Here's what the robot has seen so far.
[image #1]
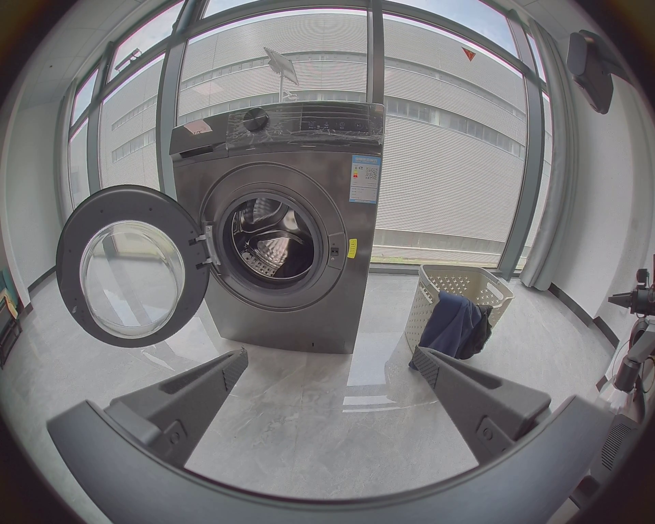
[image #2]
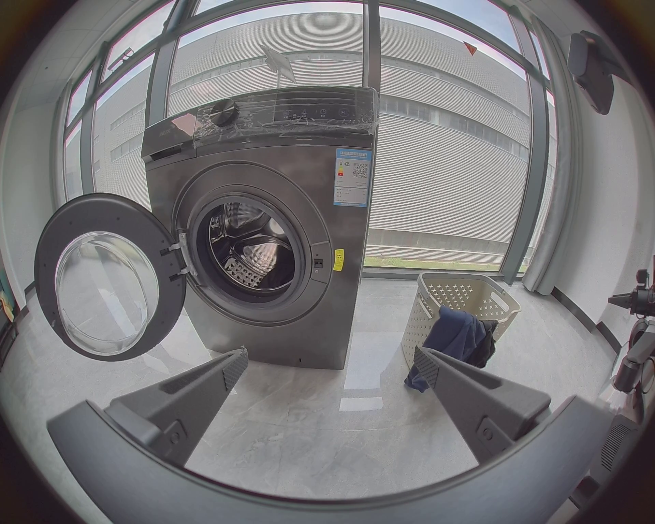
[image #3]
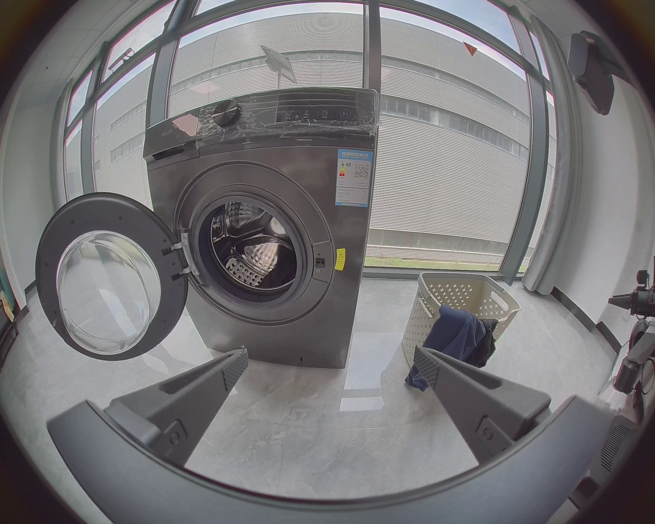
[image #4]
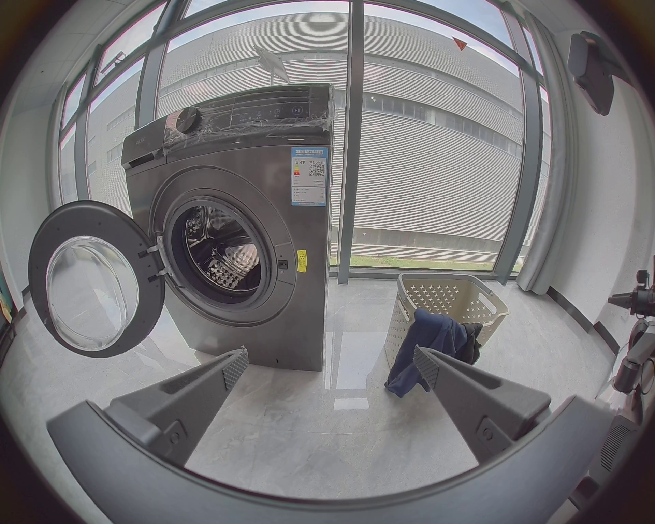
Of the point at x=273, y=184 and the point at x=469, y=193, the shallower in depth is the point at x=273, y=184.
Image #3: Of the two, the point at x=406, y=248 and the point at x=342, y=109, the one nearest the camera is the point at x=342, y=109.
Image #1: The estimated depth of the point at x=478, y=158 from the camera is 96 cm.
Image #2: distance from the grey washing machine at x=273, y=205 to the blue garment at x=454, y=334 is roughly 55 cm
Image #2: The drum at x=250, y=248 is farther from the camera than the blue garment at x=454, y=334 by 25 cm.
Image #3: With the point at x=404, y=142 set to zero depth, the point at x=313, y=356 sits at -33 cm.
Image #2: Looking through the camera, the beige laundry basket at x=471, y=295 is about 65 cm away.
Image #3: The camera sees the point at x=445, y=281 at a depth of 63 cm.
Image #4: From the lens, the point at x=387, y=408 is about 48 cm away.
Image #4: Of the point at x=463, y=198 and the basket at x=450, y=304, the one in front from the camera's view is the basket at x=450, y=304.
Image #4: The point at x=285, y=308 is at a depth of 45 cm.
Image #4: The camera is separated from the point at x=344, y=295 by 106 cm.
